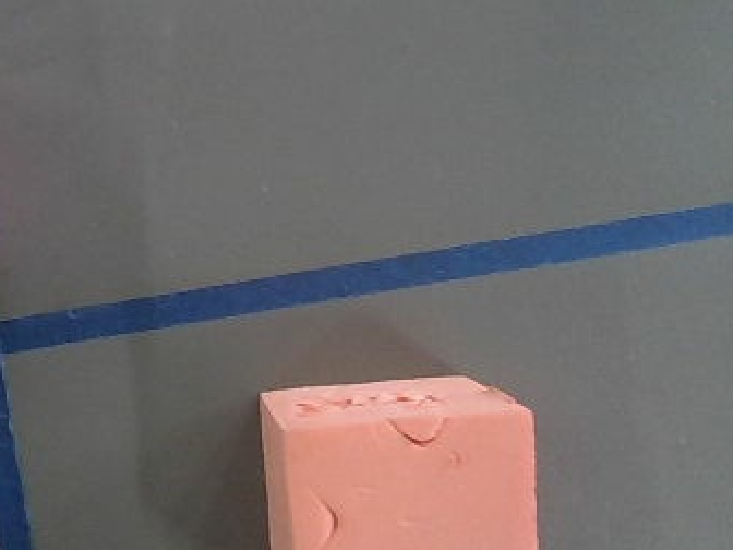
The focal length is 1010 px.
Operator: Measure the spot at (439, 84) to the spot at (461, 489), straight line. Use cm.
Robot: approx 12.1 centimeters
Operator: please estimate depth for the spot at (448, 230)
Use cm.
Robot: Maybe 30.5 centimeters.
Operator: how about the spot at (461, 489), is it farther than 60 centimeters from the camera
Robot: No
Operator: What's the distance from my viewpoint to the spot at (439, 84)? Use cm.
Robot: The spot at (439, 84) sits about 30.2 centimeters away.
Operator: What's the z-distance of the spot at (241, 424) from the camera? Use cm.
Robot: About 29.6 centimeters from the camera.
